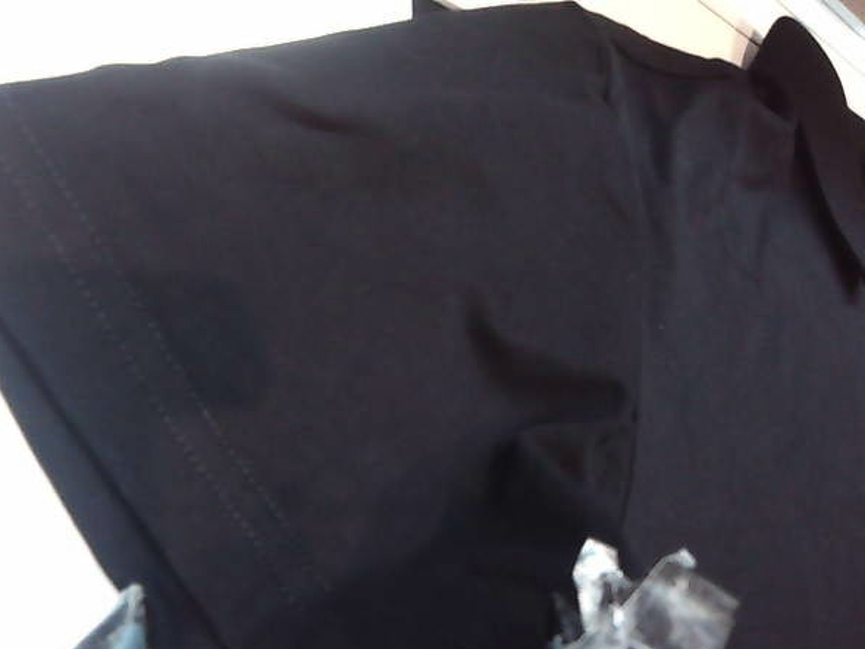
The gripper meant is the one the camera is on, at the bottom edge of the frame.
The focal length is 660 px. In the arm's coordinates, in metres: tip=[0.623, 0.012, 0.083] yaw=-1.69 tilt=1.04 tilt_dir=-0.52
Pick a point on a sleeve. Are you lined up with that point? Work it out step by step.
Sleeve: pixel (221, 369)
Going straight down, the gripper lands at: (273, 623)
Error right in the picture ~ -0.016 m
Error up in the picture ~ 0.041 m
Picture right, in the arm's axes = (cos(yaw), sin(yaw)) = (cos(-1.69), sin(-1.69)) = (-0.119, -0.993)
Picture up, in the arm's axes = (-sin(yaw), cos(yaw)) = (0.993, -0.119)
Move = error right * picture right + error up * picture up = -0.016 * (-0.119, -0.993) + 0.041 * (0.993, -0.119) = (0.043, 0.011) m
Target = tip + move = (0.623, 0.012) + (0.043, 0.011) = (0.666, 0.023) m
Length of the move = sqrt(0.043**2 + 0.011**2) = 0.044 m
Lined up (within 0.02 m)? 0.044 >= 0.02, so no
